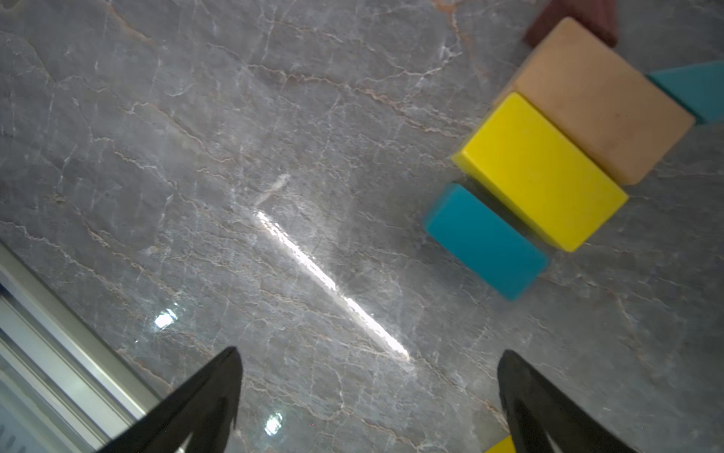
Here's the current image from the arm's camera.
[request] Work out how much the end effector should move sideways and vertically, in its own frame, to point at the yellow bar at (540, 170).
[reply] right by 0.069m and up by 0.059m
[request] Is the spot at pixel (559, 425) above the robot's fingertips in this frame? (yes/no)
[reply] no
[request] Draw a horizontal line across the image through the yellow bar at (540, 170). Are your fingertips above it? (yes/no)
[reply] no
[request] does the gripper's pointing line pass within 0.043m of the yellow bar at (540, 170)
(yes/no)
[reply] no
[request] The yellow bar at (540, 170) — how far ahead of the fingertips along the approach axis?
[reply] 0.038m
